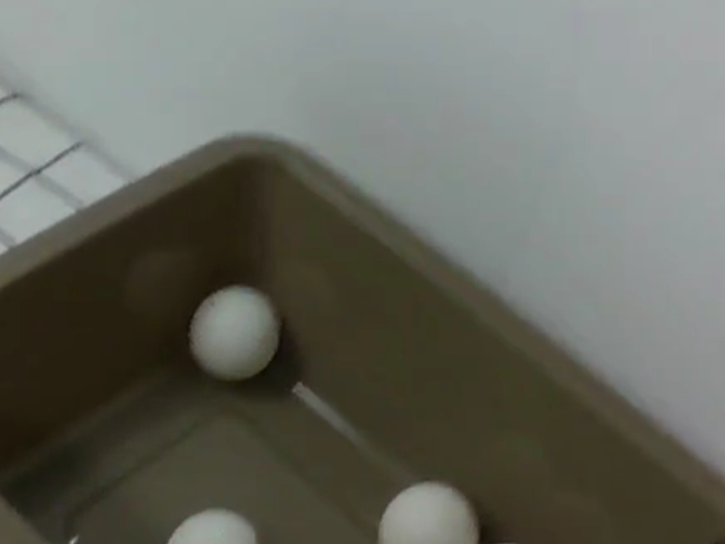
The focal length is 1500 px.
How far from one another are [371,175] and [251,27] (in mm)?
84

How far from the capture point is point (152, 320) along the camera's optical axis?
0.657m

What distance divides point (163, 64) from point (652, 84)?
26.4 centimetres

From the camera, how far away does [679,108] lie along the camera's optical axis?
0.536m

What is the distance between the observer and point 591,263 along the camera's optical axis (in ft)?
1.959

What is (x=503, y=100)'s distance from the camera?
23.09 inches

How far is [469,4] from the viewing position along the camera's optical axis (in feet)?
1.887

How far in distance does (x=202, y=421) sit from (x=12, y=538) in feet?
0.567

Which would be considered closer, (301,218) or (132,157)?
(301,218)

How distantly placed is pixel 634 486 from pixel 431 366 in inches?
3.90

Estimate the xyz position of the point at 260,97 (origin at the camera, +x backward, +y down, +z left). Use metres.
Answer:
(-0.678, -0.079, 0.046)

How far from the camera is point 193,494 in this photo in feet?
2.078

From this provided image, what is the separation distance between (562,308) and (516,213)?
4.4cm

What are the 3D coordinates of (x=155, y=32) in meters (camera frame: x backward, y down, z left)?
(-0.706, -0.113, 0.098)

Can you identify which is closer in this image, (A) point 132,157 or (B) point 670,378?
(B) point 670,378

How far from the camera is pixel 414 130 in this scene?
62.6 cm

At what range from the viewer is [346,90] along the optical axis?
0.642 m

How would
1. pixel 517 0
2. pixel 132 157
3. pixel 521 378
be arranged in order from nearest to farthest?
pixel 517 0
pixel 521 378
pixel 132 157

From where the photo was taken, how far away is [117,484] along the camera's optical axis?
24.67 inches

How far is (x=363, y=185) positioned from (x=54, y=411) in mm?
165

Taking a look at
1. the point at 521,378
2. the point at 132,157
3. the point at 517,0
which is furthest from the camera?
the point at 132,157

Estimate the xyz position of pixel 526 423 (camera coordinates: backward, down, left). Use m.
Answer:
(-0.619, 0.062, -0.067)
